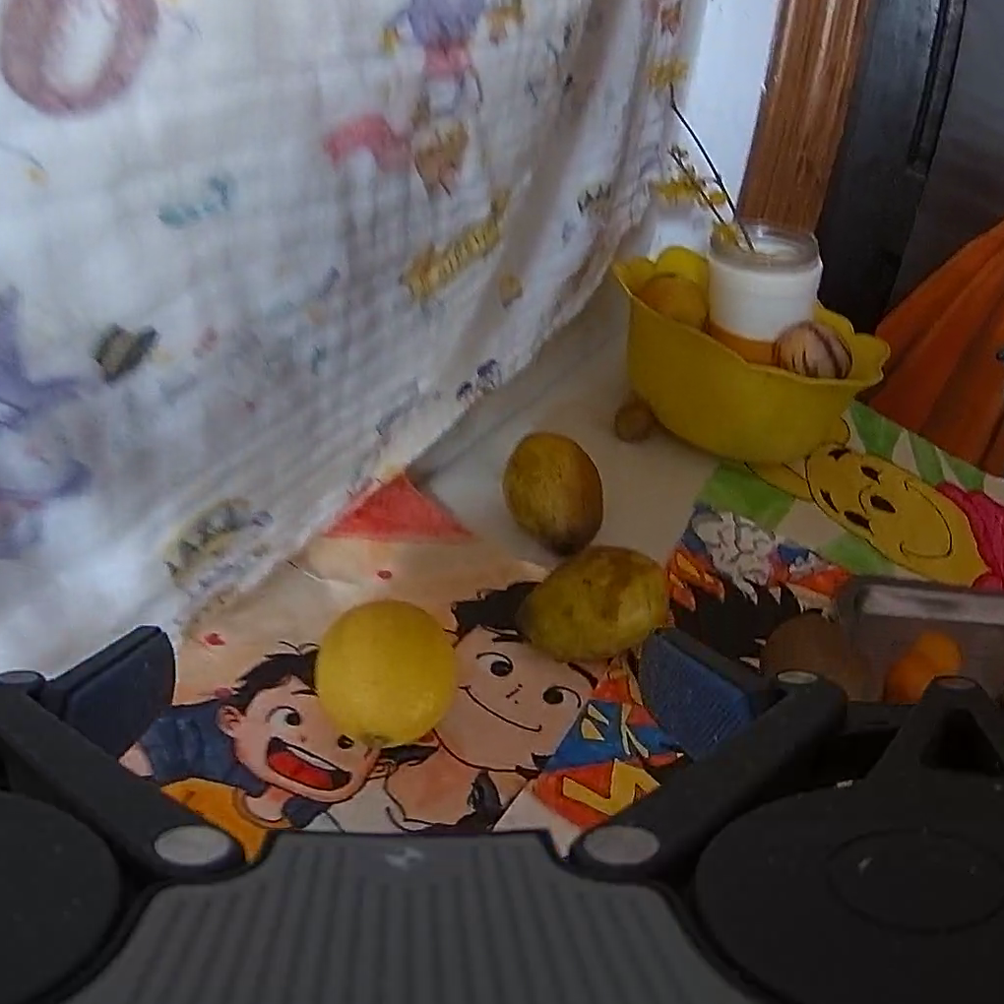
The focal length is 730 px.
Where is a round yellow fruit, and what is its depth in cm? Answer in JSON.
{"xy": [387, 659], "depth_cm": 26.2}
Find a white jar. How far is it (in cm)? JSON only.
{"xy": [764, 286], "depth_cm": 42.5}
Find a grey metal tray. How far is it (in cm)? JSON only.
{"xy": [884, 615], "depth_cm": 37.0}
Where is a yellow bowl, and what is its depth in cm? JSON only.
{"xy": [742, 410], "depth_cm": 44.3}
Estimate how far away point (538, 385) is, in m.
0.523
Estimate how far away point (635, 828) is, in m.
0.061
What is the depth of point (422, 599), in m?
0.353
